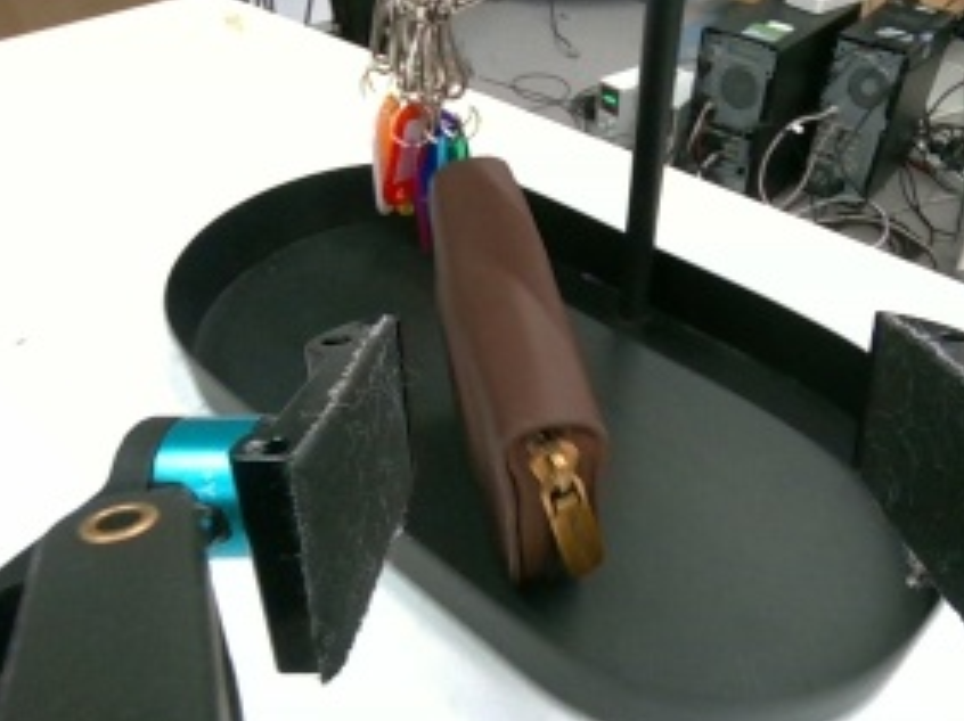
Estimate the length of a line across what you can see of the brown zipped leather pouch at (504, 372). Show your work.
Physical size: about 3.2 cm
Opposite edges: (456, 385), (579, 354)
Apparent size = sqrt((579 - 456)^2 + (385 - 354)^2) = 127 px
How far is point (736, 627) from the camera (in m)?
0.209
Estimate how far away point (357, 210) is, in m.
0.341
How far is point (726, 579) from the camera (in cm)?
22.1
